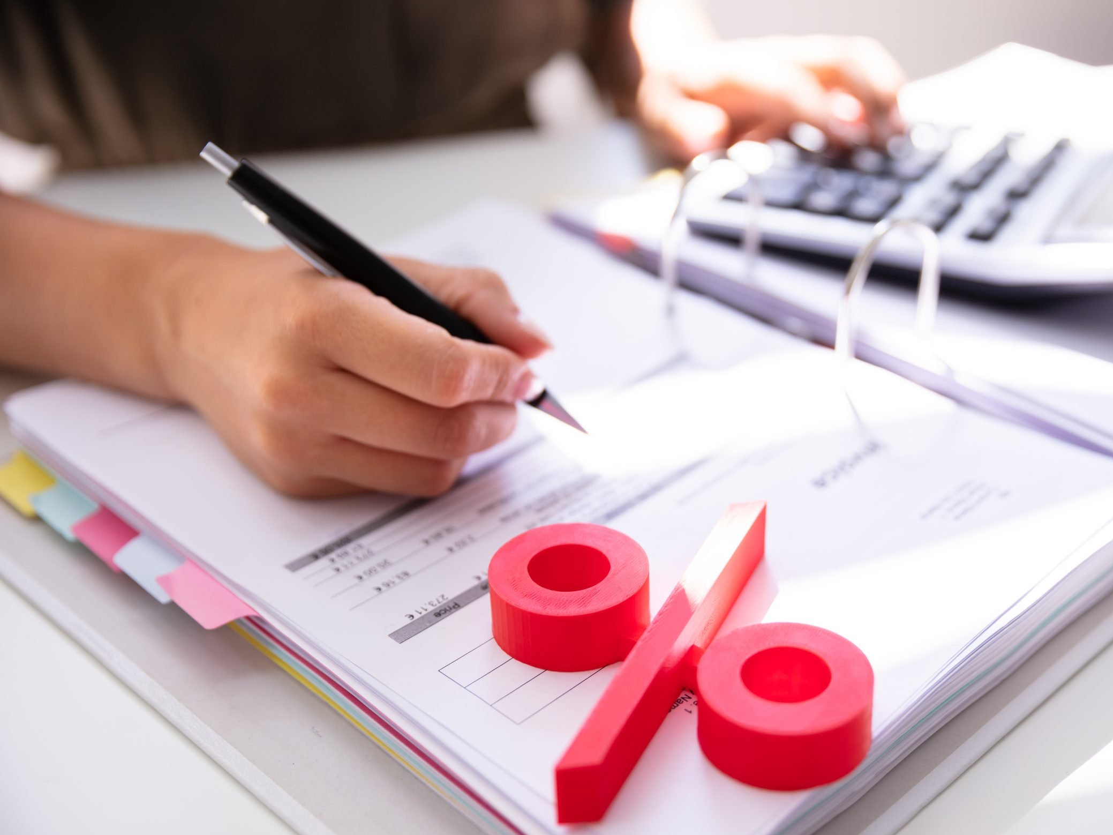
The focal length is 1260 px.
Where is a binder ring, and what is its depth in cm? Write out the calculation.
Location: (681, 206)
Endpoints: (667, 313), (757, 143)
Span in the image = sqrt((757 - 667)^2 + (313 - 143)^2) = 192 px
Physical span ≈ 6.4 cm
Distance = focal length * physical span / span in the image = 1260 * 6.4 / 192 = 42.0 cm
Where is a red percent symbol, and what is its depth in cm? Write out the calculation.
Location: (734, 678)
Endpoints: (490, 579), (868, 741)
Span in the image = sqrt((868 - 490)^2 + (741 - 579)^2) = 411 px
Physical span ≈ 8.7 cm
Distance = focal length * physical span / span in the image = 1260 * 8.7 / 411 = 26.7 cm
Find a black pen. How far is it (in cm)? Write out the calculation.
Location: (346, 255)
Endpoints: (201, 151), (581, 428)
Span in the image = sqrt((581 - 201)^2 + (428 - 151)^2) = 470 px
Physical span ≈ 11.9 cm
Distance = focal length * physical span / span in the image = 1260 * 11.9 / 470 = 31.9 cm
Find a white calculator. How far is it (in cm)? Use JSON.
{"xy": [1005, 207], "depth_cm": 42.5}
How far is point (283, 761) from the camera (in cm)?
27.7
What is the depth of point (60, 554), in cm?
33.5
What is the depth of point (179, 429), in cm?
36.0
